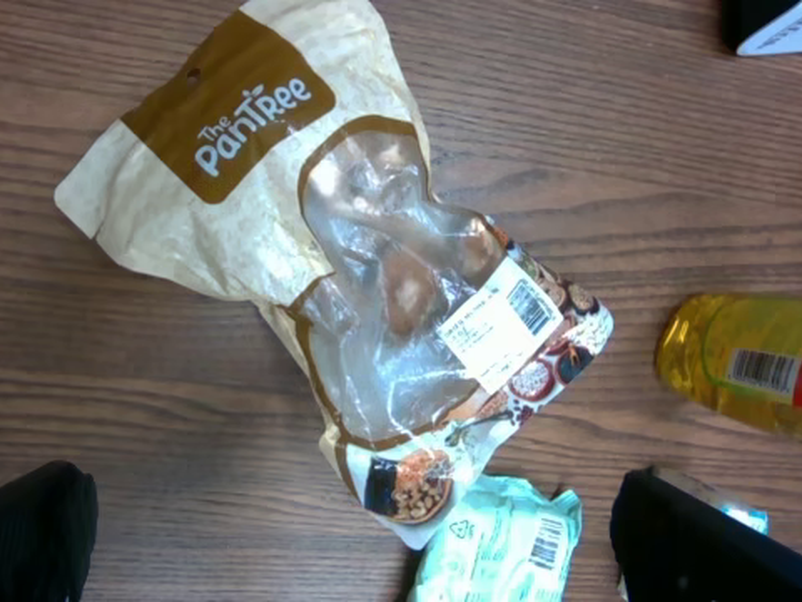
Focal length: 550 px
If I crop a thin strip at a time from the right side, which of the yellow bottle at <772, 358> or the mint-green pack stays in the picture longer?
the mint-green pack
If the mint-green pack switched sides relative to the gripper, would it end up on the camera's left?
yes
